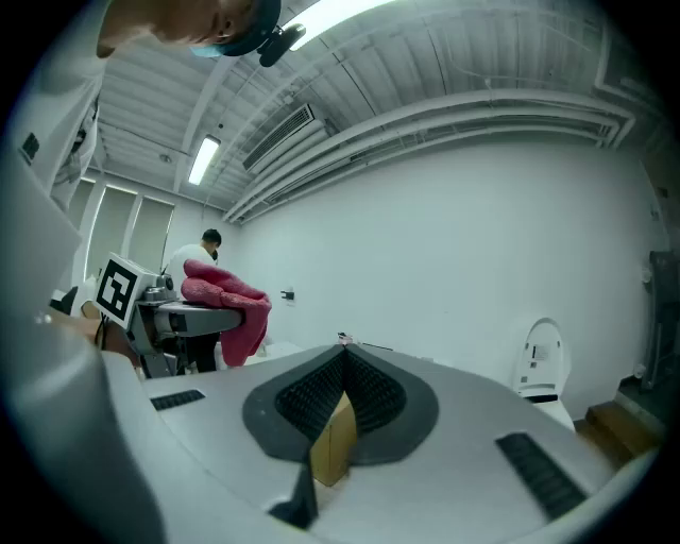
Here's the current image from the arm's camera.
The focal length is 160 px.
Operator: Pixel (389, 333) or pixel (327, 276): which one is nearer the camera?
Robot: Pixel (389, 333).
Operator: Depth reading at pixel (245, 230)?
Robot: 3.21 meters.
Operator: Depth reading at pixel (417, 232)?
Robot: 1.28 meters.
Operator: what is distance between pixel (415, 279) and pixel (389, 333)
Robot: 0.50 meters.
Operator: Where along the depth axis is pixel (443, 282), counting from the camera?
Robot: 1.12 meters.
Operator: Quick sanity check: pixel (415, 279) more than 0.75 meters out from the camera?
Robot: Yes.
